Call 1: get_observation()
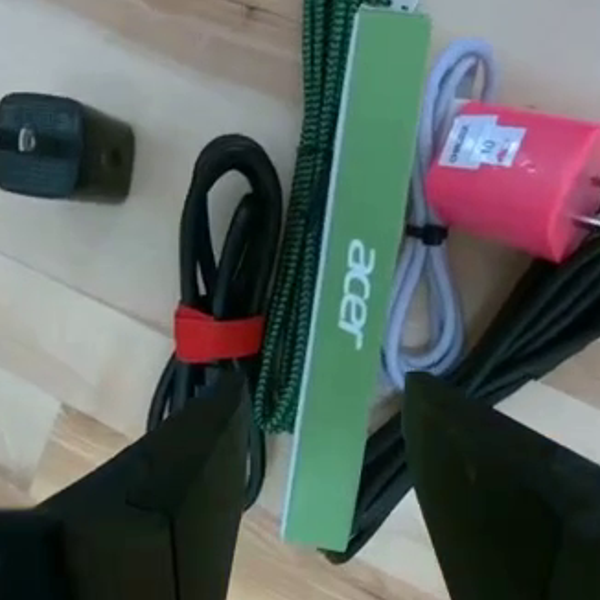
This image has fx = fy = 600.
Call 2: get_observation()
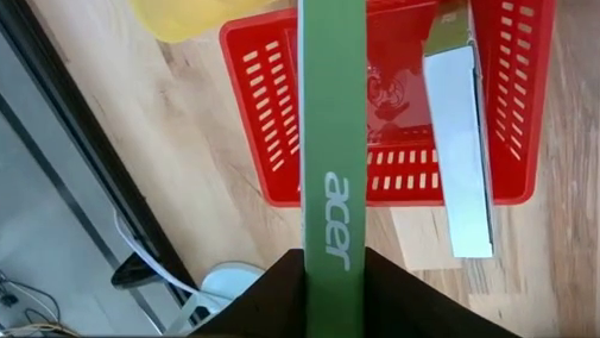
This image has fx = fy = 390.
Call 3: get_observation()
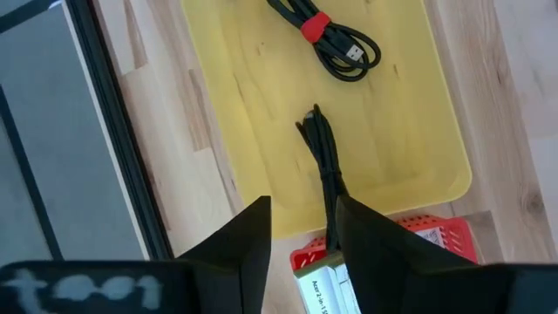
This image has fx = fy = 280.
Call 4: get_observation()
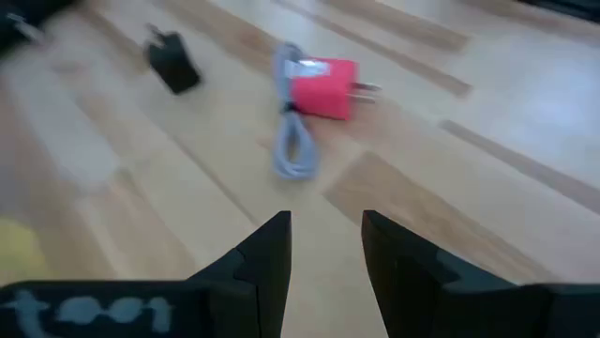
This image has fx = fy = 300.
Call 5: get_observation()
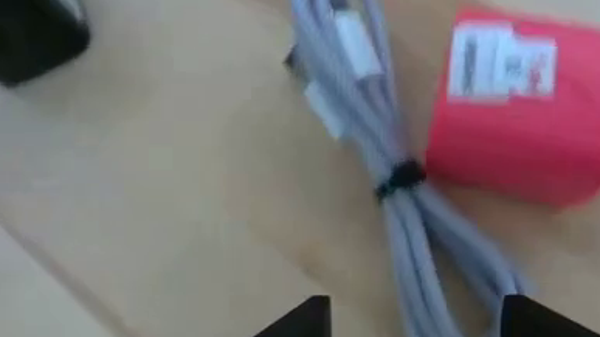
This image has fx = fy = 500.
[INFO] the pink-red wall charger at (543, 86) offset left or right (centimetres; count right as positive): 2.2
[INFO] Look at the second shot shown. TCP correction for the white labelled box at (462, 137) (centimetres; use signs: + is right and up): 4.5, 3.1
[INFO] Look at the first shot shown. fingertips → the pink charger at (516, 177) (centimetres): 8.7
